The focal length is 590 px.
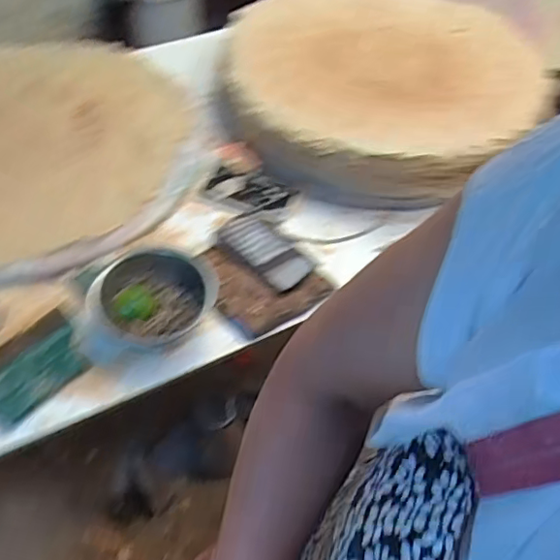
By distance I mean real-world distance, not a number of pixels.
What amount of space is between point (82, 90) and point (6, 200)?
0.262 meters

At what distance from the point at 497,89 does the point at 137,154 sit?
2.248 feet

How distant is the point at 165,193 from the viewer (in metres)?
0.978

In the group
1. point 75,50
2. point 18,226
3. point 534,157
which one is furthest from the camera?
point 75,50

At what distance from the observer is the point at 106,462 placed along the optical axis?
1.319 meters

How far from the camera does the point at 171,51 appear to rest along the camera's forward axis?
1219mm

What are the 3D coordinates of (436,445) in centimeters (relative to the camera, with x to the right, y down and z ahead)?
(7.0, 7.4, 26.5)

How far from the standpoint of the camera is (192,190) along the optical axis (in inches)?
40.01

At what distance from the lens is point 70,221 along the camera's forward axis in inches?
42.43

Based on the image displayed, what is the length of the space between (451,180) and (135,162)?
558 millimetres

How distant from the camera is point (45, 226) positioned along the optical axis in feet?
3.536

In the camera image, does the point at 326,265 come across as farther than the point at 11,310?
Yes

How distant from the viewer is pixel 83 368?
79.6cm

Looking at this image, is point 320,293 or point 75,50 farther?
point 75,50

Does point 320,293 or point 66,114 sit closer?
point 320,293

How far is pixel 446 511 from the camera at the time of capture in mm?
250

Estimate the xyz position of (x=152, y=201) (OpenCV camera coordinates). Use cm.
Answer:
(-21.0, -13.1, 96.5)

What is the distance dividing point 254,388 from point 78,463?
416 millimetres

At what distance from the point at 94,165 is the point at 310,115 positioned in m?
0.400

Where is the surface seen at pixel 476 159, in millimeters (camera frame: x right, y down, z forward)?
(323, -199, 958)

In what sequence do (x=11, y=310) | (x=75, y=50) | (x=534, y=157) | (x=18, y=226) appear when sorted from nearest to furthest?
(x=534, y=157) → (x=11, y=310) → (x=18, y=226) → (x=75, y=50)

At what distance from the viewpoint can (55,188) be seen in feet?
3.458

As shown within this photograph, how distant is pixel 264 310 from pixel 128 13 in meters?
1.929
